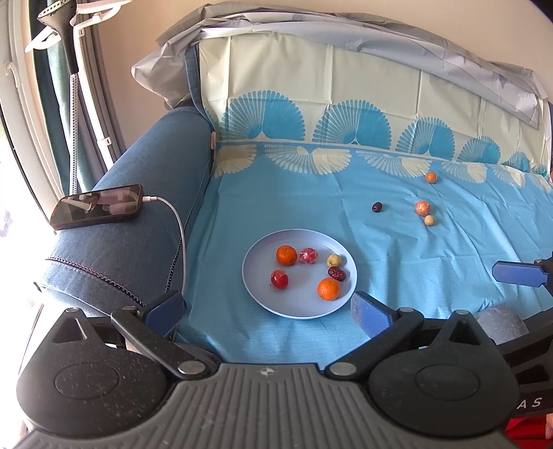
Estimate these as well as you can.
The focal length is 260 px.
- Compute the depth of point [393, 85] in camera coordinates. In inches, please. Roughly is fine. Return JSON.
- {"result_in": 26}
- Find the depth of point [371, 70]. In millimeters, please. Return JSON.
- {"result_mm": 650}
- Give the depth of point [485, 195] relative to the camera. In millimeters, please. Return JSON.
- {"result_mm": 627}
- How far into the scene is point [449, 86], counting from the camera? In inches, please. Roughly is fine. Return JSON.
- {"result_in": 25}
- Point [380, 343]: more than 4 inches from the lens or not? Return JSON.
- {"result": false}
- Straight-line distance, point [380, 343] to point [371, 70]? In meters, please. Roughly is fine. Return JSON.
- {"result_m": 0.84}
